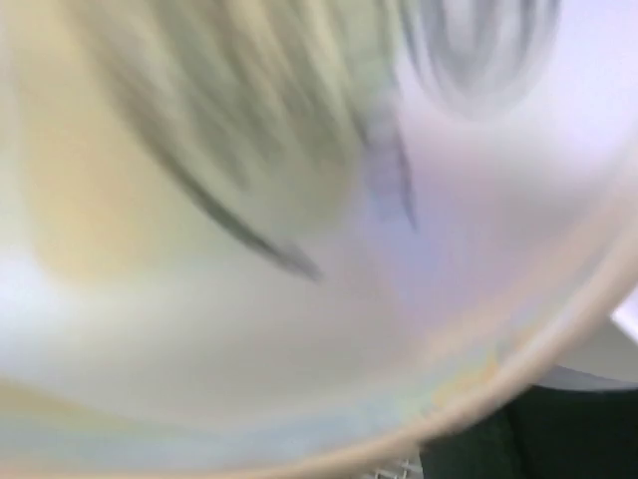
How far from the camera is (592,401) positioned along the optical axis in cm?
4.4

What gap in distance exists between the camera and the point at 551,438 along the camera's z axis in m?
0.053

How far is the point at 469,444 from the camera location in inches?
2.88

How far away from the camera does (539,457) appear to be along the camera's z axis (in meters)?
0.056
